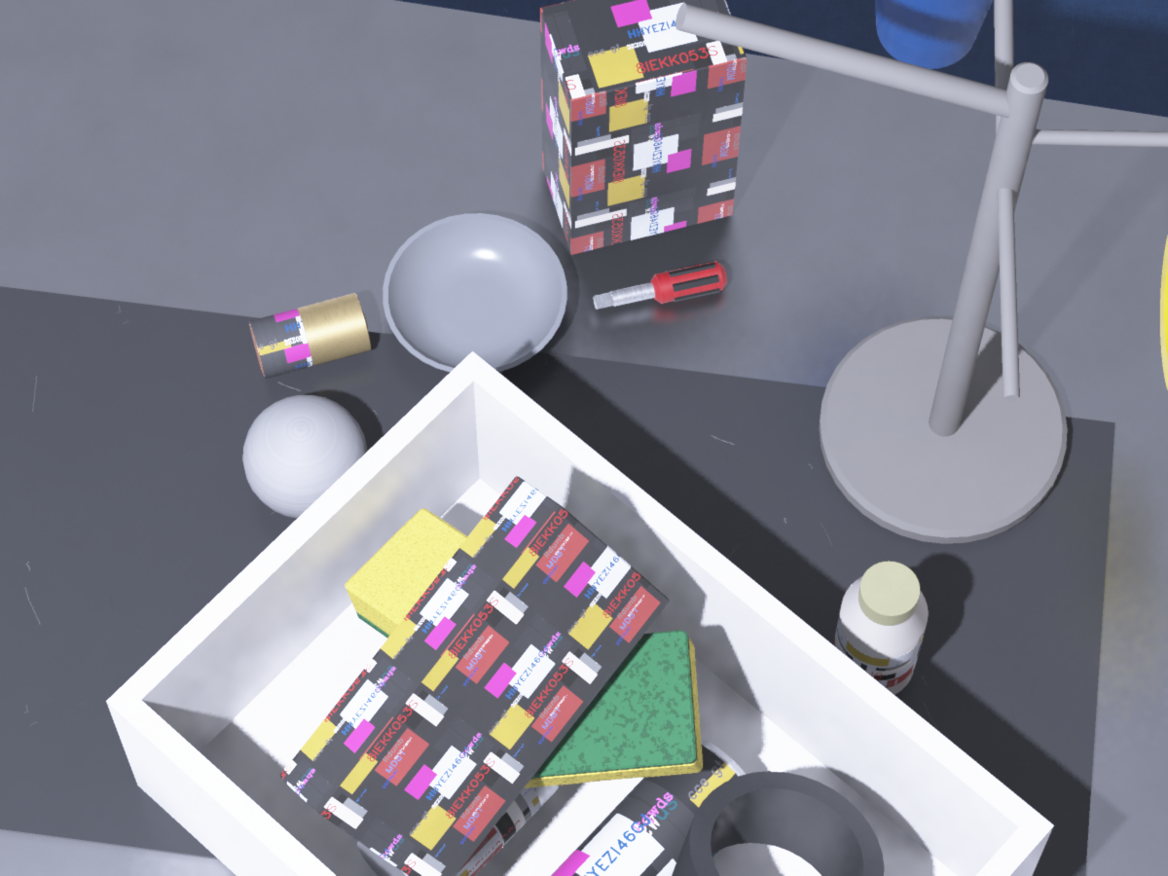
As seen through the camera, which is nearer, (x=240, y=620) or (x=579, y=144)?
(x=240, y=620)

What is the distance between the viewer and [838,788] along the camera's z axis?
158.0 centimetres

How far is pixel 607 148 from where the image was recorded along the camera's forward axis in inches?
64.35

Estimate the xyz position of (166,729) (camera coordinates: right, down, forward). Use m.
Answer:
(-0.202, 0.141, 1.469)

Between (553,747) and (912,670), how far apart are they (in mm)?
236

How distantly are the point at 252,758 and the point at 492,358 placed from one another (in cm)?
26.4

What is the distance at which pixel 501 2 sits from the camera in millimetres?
2687

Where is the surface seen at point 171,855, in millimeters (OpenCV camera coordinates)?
(-213, 215, 1569)

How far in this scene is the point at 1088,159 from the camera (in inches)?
69.18

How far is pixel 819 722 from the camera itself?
1546mm

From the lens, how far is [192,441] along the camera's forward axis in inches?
65.80

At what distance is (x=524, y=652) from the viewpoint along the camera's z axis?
142.4cm

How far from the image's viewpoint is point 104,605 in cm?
162.8

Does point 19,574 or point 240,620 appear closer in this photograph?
point 240,620

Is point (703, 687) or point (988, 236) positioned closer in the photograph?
point (988, 236)

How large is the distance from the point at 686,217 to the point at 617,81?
0.517ft

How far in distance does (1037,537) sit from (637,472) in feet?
0.722
